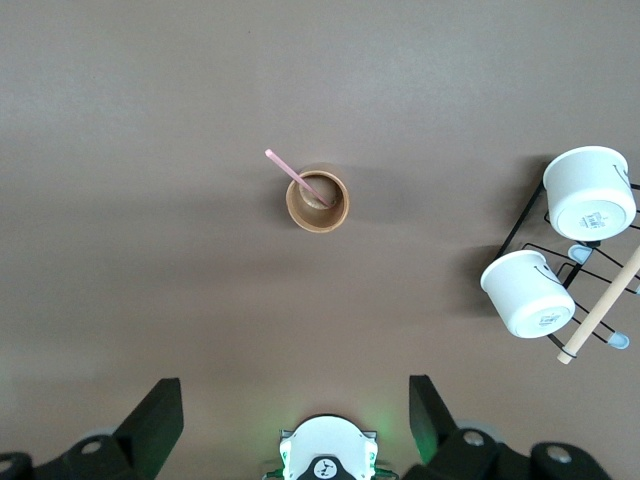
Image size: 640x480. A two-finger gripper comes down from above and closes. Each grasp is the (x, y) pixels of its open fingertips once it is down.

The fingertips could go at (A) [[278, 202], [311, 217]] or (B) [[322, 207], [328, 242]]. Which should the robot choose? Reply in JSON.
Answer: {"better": "B", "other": "finger_hits_object"}

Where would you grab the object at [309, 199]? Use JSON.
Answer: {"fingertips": [[285, 208], [334, 169]]}

